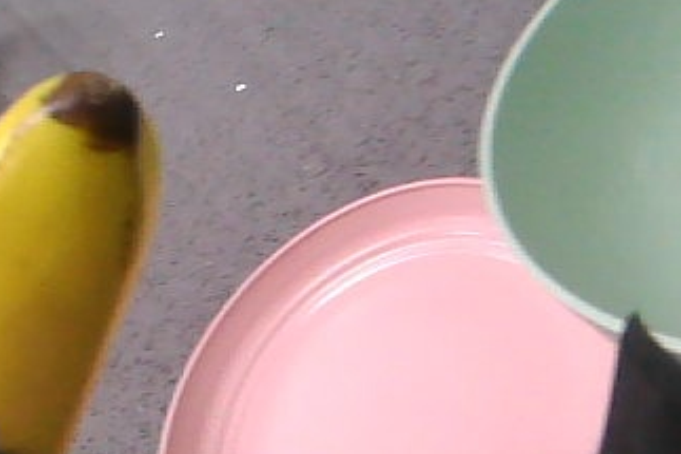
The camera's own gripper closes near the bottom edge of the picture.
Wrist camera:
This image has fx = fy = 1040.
1. Is the target, the banana, left or right of where the fingers are?
left
2. fingertips to the banana, forward component along the tool axis only? Roughly is fine.
2in
3. I need to know whether the pink plate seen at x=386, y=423 is less than 5in from the hand's fingertips. Return a boolean.
false
